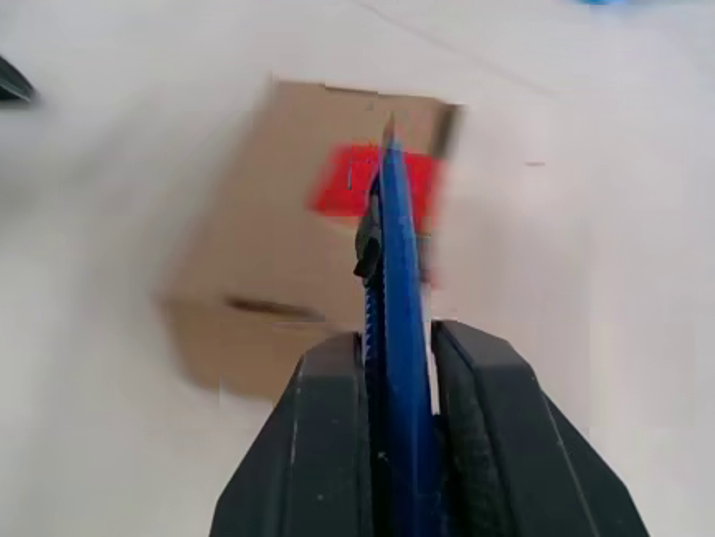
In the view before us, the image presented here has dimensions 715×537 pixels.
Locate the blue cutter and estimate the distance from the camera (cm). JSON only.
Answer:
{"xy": [393, 288], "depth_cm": 9.3}

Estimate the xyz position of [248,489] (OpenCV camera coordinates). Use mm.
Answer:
(-11, 21, 62)

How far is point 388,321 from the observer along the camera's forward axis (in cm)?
8.7

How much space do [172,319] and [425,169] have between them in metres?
0.127

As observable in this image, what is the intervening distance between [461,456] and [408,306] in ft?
0.086

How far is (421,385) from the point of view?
0.077m

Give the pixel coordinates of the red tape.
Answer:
[367,180]

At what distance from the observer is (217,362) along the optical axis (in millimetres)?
277

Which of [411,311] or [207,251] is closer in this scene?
[411,311]

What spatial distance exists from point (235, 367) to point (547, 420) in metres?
0.222

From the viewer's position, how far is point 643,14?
49.2cm

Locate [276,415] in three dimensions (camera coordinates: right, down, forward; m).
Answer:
(-0.009, 0.016, 0.070)

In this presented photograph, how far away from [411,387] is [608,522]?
1.04 inches

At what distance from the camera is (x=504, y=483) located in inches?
2.35

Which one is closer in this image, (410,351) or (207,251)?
(410,351)

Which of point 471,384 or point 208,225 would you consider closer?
point 471,384

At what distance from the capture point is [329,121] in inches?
12.65

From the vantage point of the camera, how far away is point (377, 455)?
2.82 inches

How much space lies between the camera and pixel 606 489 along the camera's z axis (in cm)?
6.1
